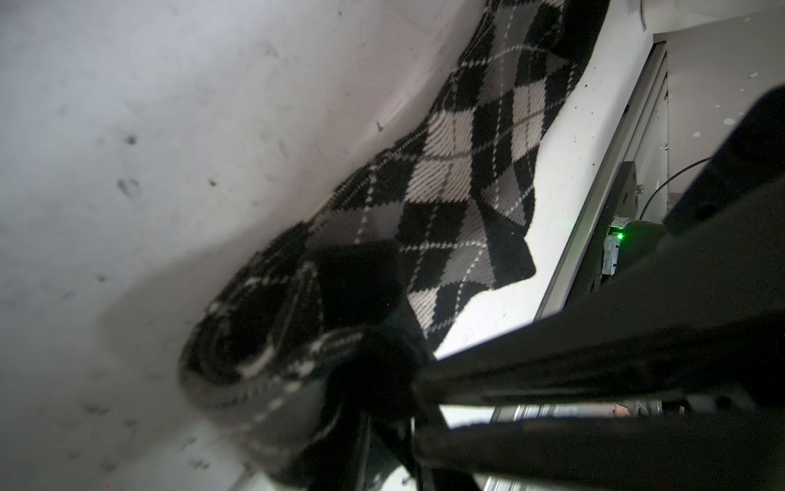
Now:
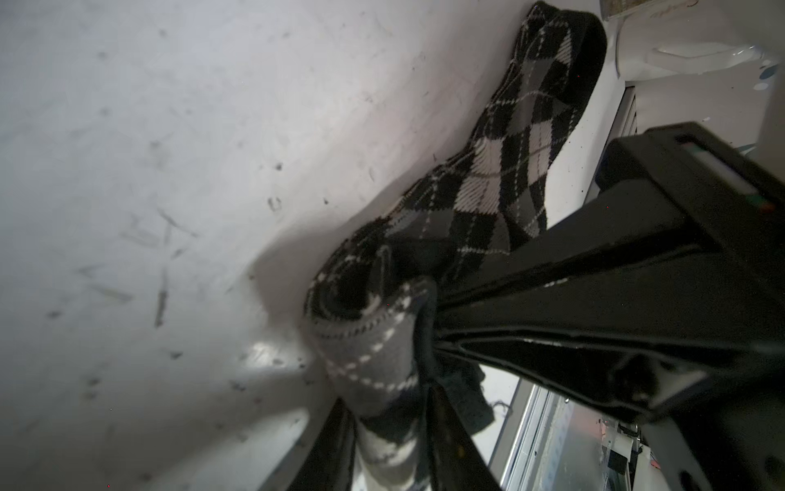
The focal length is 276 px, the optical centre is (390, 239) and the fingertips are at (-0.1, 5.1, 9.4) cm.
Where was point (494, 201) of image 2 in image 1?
[463, 185]
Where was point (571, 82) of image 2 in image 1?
[567, 29]
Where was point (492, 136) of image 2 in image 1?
[456, 108]
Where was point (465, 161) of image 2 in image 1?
[414, 143]
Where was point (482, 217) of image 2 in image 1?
[446, 206]
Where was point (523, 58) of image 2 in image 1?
[497, 4]
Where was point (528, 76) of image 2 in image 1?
[506, 27]
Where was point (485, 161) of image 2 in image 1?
[444, 140]
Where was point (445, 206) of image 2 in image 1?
[389, 199]
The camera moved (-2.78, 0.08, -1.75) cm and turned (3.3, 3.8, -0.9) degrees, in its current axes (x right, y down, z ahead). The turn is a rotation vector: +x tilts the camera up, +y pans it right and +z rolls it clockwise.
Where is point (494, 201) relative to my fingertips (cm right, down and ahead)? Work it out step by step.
Same point in image 1: (463, 185)
Lens distortion: small
Corrected for the turn = (463, 185) rotated by (-3.3, -3.8, 0.9) degrees = (444, 203)
Disparity in x = 444 - 494 = -50 px
Pixels from centre = 444 - 390 = 54 px
Depth = (focal length * move right - pixels from centre * move ahead) / disparity = (276 * (-2.78) - 54 * (-1.75)) / (-50) = (-767.28 - (-94.5)) / (-50) = -672.78 / (-50) = 13.5 cm
Right of the camera: about 5.0 cm
Down from the camera: about -1.7 cm
Offset = (right, down, depth) - fingertips = (5.0, -1.7, 13.5) - (-0.1, 5.1, 9.4) = (5.1, -6.8, 4.1) cm
If I closed now, would that point be between the fingertips? no
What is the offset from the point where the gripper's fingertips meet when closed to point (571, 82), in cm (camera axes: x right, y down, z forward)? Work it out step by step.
Same point in image 1: (567, 29)
Lens distortion: small
Corrected for the turn = (567, 29) rotated by (-3.3, -3.8, 0.9) degrees = (539, 63)
Disparity in x = 539 - 571 = -32 px
Pixels from centre = 539 - 390 = 149 px
Depth = (focal length * move right - pixels from centre * move ahead) / disparity = (276 * (-2.78) - 149 * (-1.75)) / (-32) = (-767.28 - (-260.75)) / (-32) = -506.53 / (-32) = 15.8 cm
Right of the camera: about 10.4 cm
Down from the camera: about -8.4 cm
Offset = (right, down, depth) - fingertips = (10.4, -8.4, 15.8) - (-0.1, 5.1, 9.4) = (10.5, -13.5, 6.4) cm
If I closed now, would that point be between the fingertips? no
